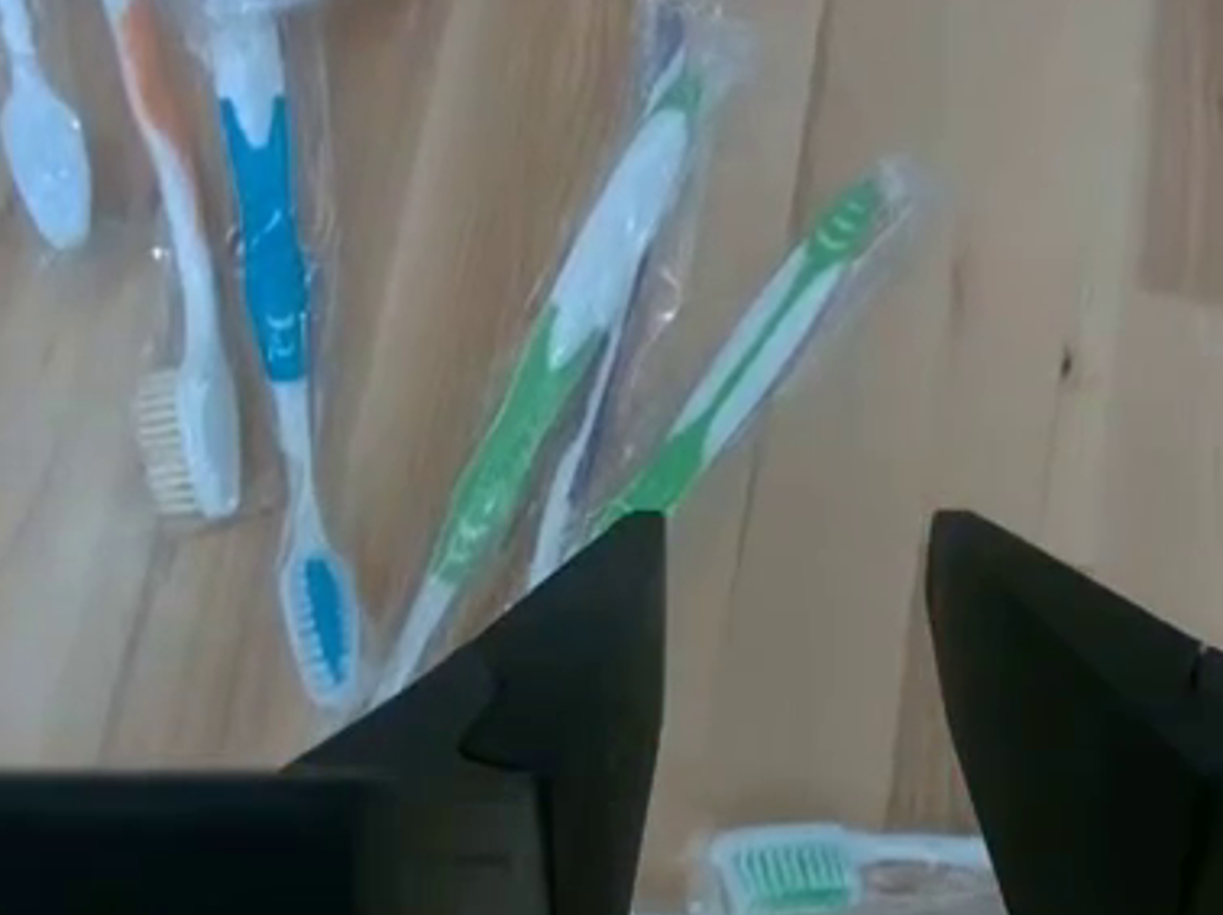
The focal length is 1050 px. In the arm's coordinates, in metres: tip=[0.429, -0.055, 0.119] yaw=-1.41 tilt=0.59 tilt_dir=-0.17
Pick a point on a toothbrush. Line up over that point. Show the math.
Toothbrush: pixel (40, 124)
Spot straight below the gripper: (646, 562)
Error right in the image ≈ -0.126 m
Error up in the image ≈ 0.086 m
Image right, in the arm's axes = (cos(yaw), sin(yaw)) = (cos(-1.41), sin(-1.41)) = (0.160, -0.987)
Image up, in the arm's axes = (-sin(yaw), cos(yaw)) = (0.987, 0.160)
Move = error right × image right + error up × image up = -0.126 × (0.160, -0.987) + 0.086 × (0.987, 0.160) = (0.065, 0.138) m
Target = tip + move = (0.429, -0.055) + (0.065, 0.138) = (0.494, 0.083) m
Length of the move = √(0.065² + 0.138²) = 0.153 m
Lined up to begin with (within 0.02 m)? 0.153 ≥ 0.02, so no
